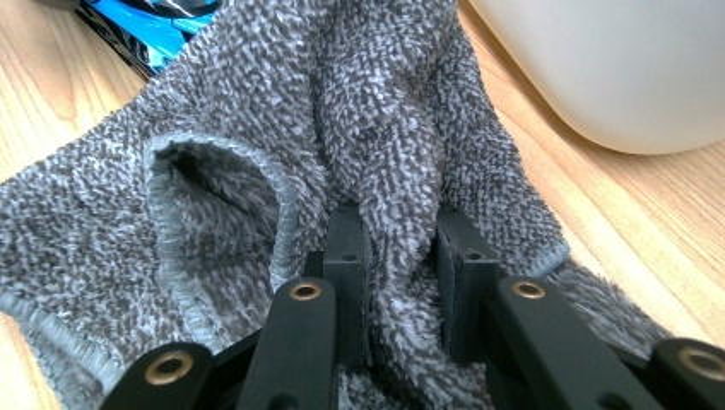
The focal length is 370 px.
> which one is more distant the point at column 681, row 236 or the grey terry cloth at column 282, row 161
the point at column 681, row 236
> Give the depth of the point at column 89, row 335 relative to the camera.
Looks like 8.0 cm.
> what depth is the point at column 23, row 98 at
It's about 13.4 cm away.
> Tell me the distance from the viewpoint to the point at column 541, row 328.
The depth is 5.7 cm.
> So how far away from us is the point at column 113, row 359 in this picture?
About 7.8 cm from the camera.
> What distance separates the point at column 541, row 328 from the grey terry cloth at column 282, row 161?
It comes to 6.1 cm.
